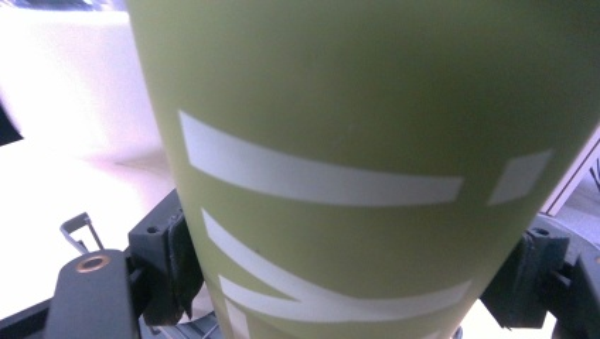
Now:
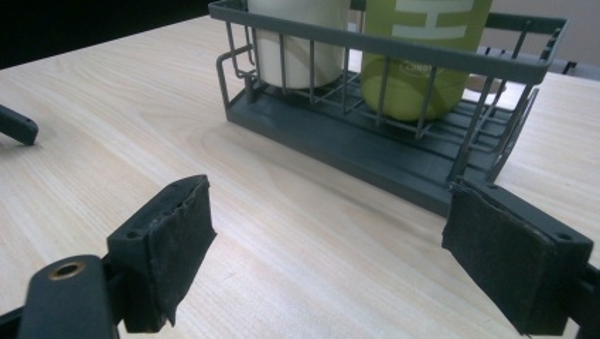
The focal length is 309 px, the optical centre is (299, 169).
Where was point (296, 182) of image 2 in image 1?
out of view
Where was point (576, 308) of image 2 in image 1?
on the gripper
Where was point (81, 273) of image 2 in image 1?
on the gripper
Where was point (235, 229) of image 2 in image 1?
out of view
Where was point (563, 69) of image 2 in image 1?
hidden
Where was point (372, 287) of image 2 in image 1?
out of view
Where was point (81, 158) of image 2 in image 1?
out of view
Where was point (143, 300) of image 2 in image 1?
on the gripper
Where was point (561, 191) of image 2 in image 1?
out of view
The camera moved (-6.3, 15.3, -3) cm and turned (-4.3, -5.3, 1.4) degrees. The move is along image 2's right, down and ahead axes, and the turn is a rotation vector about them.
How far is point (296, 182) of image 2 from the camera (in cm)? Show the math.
Match in image 1: out of view, so can't triangulate
Depth by eye ~ 23.1 cm
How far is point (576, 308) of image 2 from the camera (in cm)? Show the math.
Match in image 1: it moves with the camera, so can't triangulate
Depth by eye ~ 6.2 cm
